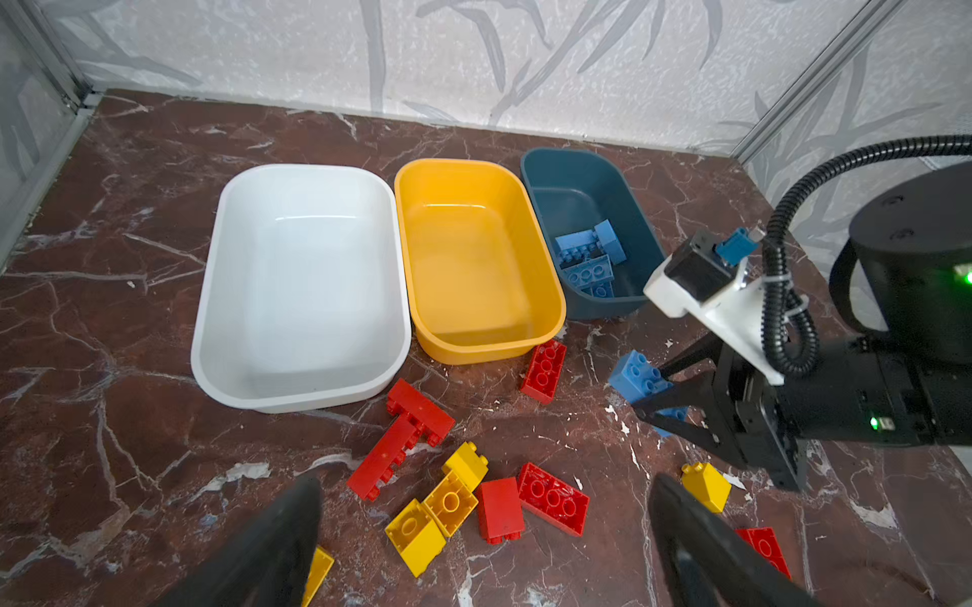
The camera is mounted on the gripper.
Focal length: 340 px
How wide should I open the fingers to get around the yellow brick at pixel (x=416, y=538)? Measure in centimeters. Something like 4.3 cm.
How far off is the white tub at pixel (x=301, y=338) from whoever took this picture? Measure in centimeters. Somewhere near 34.4 cm.
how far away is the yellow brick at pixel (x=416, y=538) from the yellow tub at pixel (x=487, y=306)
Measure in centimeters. 23.0 cm
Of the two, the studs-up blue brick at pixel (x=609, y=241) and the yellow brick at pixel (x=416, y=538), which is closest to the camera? It's the yellow brick.
